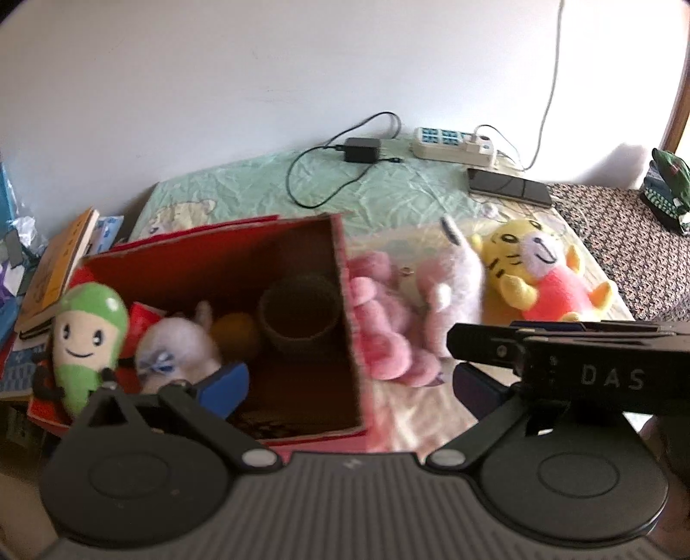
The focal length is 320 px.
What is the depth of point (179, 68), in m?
0.431
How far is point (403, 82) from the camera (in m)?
0.558
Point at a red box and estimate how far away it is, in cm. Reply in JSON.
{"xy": [226, 265], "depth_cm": 30.0}
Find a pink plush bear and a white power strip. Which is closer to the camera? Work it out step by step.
Pink plush bear: at (391, 339), depth ~ 25.9 cm
White power strip: at (439, 144), depth ~ 56.5 cm
Depths: 25.9 < 56.5
Closer: pink plush bear
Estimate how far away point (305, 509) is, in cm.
4.5
